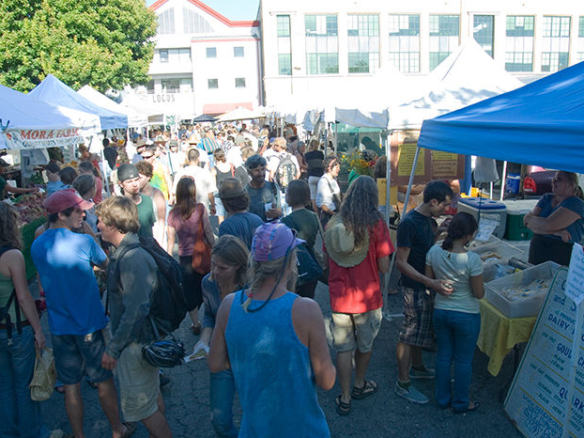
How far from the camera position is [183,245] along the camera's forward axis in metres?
4.38

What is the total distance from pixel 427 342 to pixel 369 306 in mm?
636

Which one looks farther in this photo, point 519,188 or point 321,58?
point 321,58

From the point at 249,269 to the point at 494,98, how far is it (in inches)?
125

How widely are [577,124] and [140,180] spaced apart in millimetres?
4192

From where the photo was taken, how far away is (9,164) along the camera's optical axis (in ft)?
38.6

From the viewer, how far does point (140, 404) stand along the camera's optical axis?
2653 mm

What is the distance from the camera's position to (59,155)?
12445mm

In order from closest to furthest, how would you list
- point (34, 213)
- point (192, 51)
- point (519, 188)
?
point (34, 213), point (519, 188), point (192, 51)

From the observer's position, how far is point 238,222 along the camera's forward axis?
3618mm

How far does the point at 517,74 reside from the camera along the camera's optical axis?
136ft

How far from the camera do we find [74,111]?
8.41 m

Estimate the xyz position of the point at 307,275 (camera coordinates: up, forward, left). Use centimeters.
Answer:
(-42, 329, -12)

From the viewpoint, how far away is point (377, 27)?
41.2 metres

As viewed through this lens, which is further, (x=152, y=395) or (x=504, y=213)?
(x=504, y=213)

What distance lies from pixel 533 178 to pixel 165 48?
48.4 metres

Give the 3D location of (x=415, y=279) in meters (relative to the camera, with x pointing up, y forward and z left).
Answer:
(-0.46, 3.37, -0.94)

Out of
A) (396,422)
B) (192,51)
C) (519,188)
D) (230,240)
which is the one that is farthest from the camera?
(192,51)

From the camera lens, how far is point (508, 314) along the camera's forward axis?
3.35 m

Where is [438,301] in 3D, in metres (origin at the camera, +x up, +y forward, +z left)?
(-0.60, 3.24, -1.07)

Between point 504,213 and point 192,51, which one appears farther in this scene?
point 192,51

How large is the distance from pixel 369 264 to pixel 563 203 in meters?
1.88

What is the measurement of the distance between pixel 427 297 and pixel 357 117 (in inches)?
149
